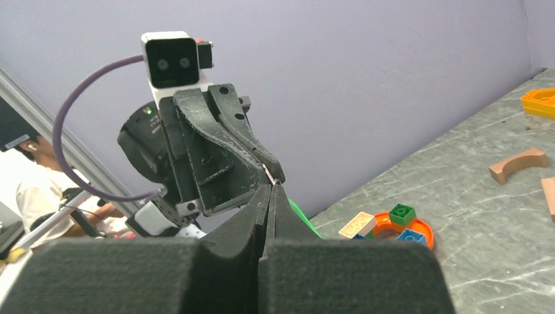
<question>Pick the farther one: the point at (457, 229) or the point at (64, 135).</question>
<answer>The point at (64, 135).</answer>
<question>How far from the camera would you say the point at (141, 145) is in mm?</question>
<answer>~291 millimetres.</answer>
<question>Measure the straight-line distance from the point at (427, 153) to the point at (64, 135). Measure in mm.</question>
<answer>~810 millimetres.</answer>
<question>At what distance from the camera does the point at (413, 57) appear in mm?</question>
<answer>~661 millimetres.</answer>
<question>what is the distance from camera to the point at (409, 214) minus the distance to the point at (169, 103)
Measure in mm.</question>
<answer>~253 millimetres.</answer>
